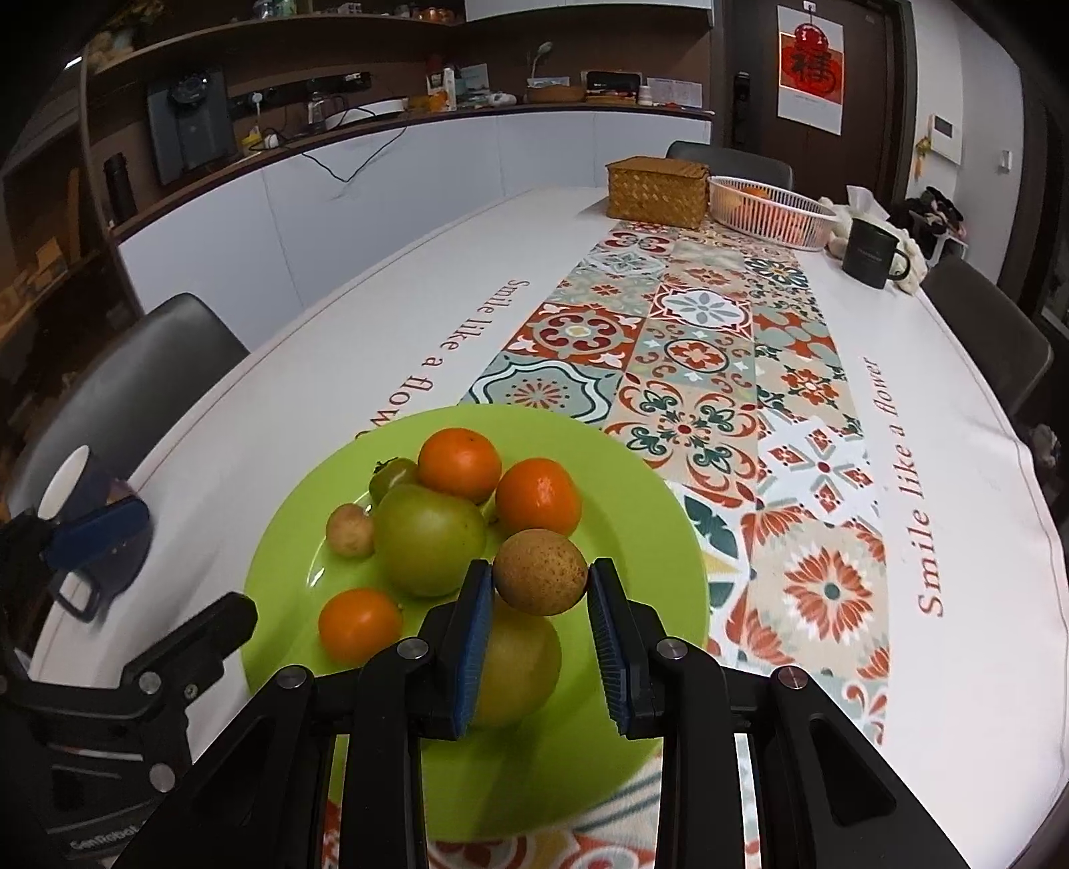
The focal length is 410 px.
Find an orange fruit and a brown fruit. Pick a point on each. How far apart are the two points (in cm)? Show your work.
Orange fruit: pixel (536, 490), depth ≈ 17.0 cm
Brown fruit: pixel (540, 571), depth ≈ 11.1 cm
Difference in the image plane ≈ 1.8 cm
Depth difference = 17.0 - 11.1 = 5.9 cm
Straight-line distance = sqrt(difference in the image plane^2 + depth difference^2) = sqrt(1.8^2 + 5.9^2) = 6.2 cm
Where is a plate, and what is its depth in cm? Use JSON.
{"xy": [506, 783], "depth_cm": 11.3}
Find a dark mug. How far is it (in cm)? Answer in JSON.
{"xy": [859, 267], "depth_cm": 44.2}
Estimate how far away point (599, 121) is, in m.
1.221
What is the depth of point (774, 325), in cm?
33.7
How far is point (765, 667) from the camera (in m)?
0.146
